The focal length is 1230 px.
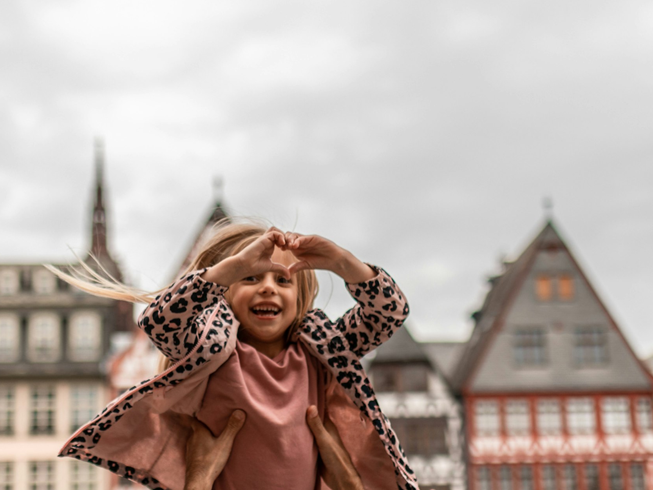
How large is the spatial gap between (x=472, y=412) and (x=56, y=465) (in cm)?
1482

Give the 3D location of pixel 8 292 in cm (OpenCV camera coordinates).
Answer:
(-1159, 174, 4460)

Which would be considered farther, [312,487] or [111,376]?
[111,376]

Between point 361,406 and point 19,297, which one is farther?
point 19,297

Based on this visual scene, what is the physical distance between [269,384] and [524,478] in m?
40.7

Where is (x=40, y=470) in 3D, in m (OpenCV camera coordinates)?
(-10.01, 7.89, 42.50)

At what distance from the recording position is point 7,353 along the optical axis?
43554 mm

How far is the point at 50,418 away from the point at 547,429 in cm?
1758

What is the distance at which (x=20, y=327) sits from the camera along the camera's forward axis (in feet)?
144

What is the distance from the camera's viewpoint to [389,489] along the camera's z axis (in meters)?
3.72

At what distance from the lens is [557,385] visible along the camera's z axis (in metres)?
43.8

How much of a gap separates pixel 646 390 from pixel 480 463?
260 inches

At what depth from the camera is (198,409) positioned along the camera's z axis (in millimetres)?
3462

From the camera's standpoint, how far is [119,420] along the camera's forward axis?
3.34 metres

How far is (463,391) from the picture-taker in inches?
1706

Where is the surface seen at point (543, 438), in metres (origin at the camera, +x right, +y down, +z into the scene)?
(7.64, 6.83, 43.32)

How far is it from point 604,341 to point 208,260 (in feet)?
138

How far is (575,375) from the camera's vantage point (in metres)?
44.1

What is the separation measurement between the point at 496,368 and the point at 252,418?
135 feet

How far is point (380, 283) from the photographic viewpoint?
12.0 feet

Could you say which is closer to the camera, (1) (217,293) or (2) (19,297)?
(1) (217,293)
